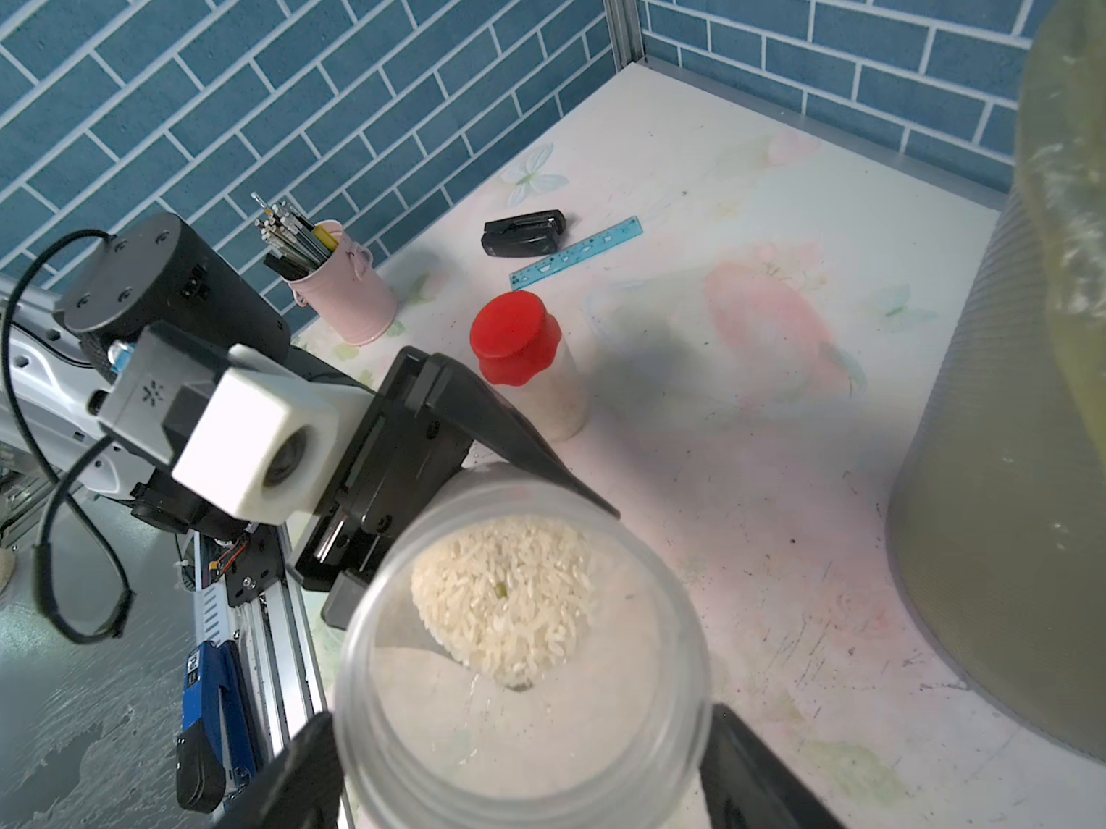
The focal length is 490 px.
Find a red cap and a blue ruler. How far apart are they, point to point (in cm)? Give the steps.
Red cap: at (516, 333), depth ≈ 37.5 cm
Blue ruler: at (594, 245), depth ≈ 57.5 cm
Offset across the image ≈ 17.0 cm
Depth offset = 57.5 − 37.5 = 20.0 cm
Distance = √(offset across the image² + depth offset²) = √(17.0² + 20.0²) = 26.2 cm
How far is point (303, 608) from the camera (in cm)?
50.6
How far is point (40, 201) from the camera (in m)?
0.56
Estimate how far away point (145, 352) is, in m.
0.13
